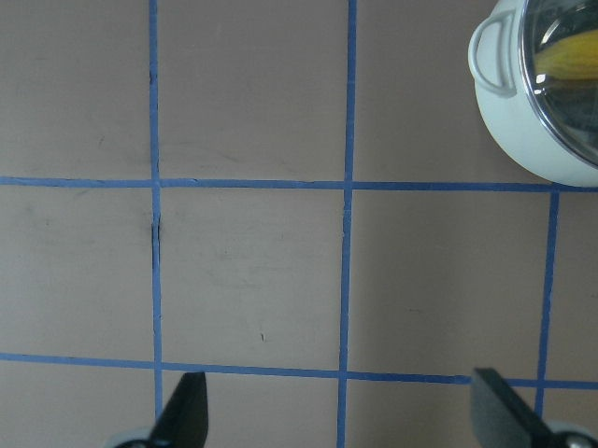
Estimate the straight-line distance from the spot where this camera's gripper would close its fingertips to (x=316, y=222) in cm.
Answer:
37.4

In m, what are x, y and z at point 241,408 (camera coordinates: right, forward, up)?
(-0.080, 0.560, -0.240)

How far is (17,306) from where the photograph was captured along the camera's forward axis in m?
0.57

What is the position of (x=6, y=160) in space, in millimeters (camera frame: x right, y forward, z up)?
(-384, 556, 82)

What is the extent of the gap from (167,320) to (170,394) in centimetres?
9.9

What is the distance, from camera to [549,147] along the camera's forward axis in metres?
0.39

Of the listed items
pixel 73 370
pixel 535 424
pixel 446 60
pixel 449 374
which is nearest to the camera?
pixel 535 424

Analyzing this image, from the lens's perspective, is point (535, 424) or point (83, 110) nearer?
point (535, 424)

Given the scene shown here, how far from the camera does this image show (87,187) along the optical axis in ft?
1.81

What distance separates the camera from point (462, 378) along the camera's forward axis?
1.744 ft

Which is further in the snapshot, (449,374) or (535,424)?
(449,374)

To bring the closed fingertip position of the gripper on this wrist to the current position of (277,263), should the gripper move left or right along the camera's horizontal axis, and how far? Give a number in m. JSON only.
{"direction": "left", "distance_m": 0.043}

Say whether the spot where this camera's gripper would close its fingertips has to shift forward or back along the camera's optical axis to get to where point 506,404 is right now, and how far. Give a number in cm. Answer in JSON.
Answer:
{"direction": "back", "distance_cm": 4.1}

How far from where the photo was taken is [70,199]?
0.55 meters

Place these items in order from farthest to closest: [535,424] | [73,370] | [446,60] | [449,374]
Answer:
[73,370], [449,374], [446,60], [535,424]

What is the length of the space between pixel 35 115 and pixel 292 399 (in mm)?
489

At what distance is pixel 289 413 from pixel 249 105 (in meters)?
0.39

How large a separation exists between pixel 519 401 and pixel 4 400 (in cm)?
69.1

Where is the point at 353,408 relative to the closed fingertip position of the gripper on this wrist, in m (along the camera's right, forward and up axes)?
(0.052, 0.386, -0.176)

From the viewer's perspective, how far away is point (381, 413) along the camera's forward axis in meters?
0.54

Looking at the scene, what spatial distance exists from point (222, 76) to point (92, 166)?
0.20 m

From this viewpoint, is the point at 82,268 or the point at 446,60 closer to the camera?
the point at 446,60

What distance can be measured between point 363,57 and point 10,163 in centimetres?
46.7

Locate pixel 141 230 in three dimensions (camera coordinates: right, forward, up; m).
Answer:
(-0.205, 0.550, -0.009)

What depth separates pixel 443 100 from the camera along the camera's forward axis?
504 millimetres

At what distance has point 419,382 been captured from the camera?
21.12 inches

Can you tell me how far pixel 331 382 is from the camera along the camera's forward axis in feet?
1.79
